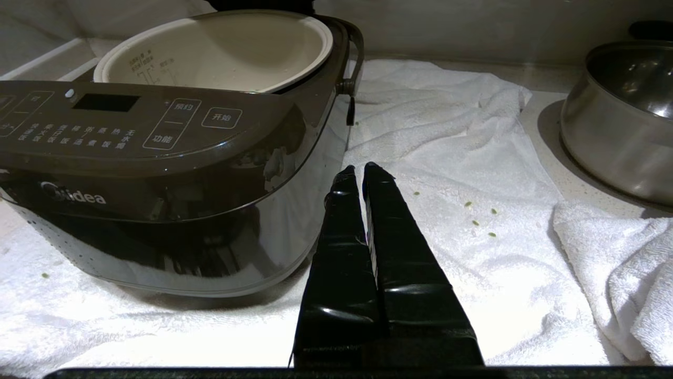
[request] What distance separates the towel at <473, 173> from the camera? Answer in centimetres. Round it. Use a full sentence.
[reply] In this image, the depth of the towel at <473, 173> is roughly 46 cm.
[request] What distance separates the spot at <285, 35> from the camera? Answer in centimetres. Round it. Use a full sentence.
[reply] The z-distance from the camera to the spot at <285, 35> is 43 cm.
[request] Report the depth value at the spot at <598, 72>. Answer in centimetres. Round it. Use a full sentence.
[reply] The estimated depth of the spot at <598, 72> from the camera is 48 cm.
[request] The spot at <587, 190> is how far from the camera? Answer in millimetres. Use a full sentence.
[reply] From the viewpoint of this photo, the spot at <587, 190> is 450 mm away.
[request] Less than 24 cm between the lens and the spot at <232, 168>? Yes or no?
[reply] Yes
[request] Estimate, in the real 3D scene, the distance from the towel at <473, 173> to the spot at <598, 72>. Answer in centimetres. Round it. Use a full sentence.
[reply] The segment joining the towel at <473, 173> and the spot at <598, 72> has a length of 24 cm.
